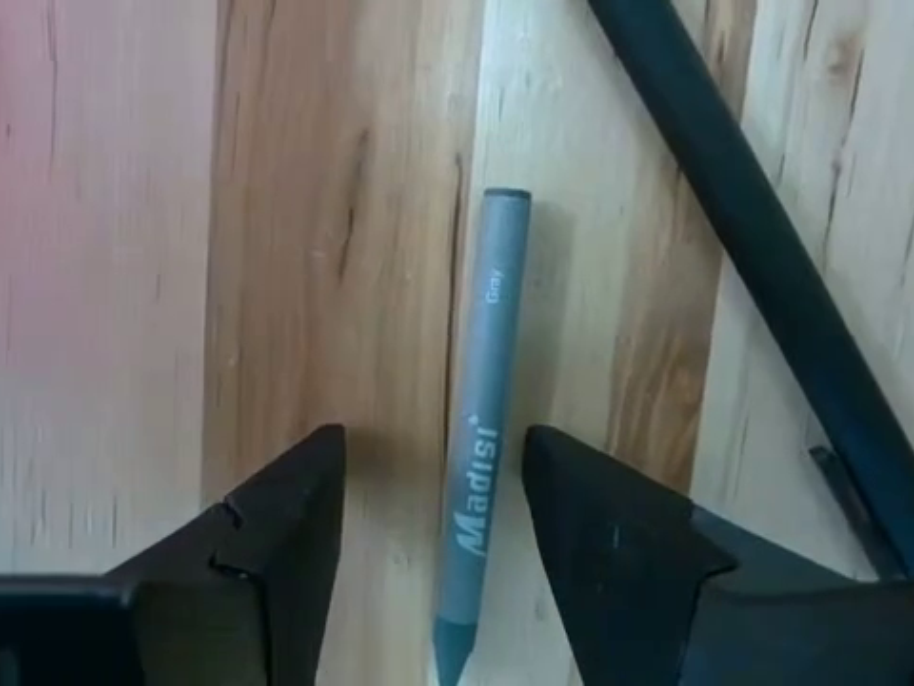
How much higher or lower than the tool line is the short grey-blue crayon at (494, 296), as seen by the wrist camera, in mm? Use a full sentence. In the end effector frame, the vertical misalignment between the approach axis and the short grey-blue crayon at (494, 296) is 31 millimetres up.
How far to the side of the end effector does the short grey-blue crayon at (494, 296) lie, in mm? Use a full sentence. Relative to the jaws, the side-to-side position of the short grey-blue crayon at (494, 296) is 6 millimetres to the right.
